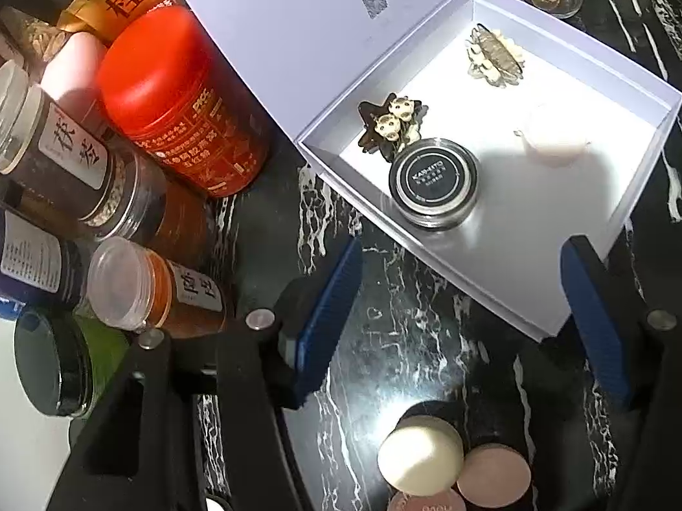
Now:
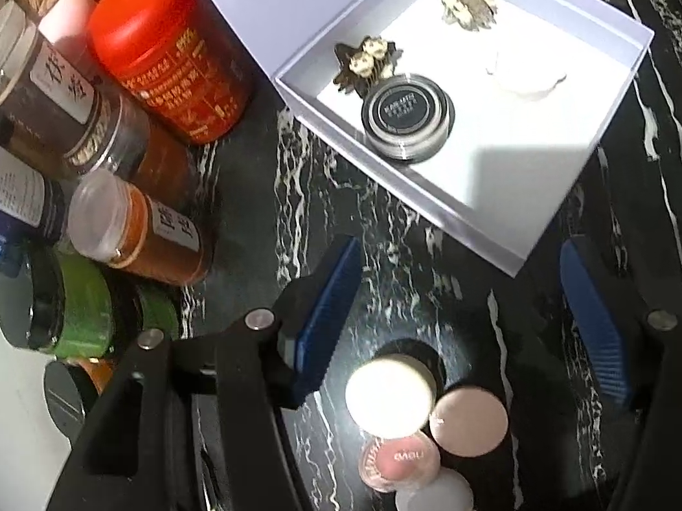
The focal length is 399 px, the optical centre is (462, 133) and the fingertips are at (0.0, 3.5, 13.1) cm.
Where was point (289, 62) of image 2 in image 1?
[311, 125]
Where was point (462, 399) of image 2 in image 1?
[487, 455]
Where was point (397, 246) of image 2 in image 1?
[425, 312]
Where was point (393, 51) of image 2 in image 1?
[419, 110]
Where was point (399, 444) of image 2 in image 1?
[427, 499]
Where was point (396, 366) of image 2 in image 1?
[424, 427]
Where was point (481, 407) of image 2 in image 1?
[505, 463]
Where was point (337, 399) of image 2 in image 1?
[364, 456]
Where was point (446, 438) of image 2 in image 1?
[471, 490]
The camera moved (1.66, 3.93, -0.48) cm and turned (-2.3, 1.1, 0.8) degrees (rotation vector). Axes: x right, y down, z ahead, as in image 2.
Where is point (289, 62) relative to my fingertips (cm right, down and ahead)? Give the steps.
Same point in image 1: (311, 125)
Lens distortion: too large to triangulate
Depth ≈ 28.6 cm
Right of the camera ≈ -13.5 cm
Down from the camera ≈ -5.5 cm
Offset = (right, down, depth) − fingertips = (-13.5, -5.5, 28.6) − (0.0, 3.5, 13.1) = (-13.5, -9.0, 15.5) cm
Between the fingers? no
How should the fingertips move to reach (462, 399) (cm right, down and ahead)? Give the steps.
Same point in image 1: (487, 455)
Lens distortion: too large to triangulate
Depth ≈ 21.5 cm
Right of the camera ≈ 0.0 cm
Down from the camera ≈ 17.1 cm
Offset = (right, down, depth) − fingertips = (0.0, 17.1, 21.5) − (0.0, 3.5, 13.1) = (0.0, 13.6, 8.4) cm
Between the fingers? no
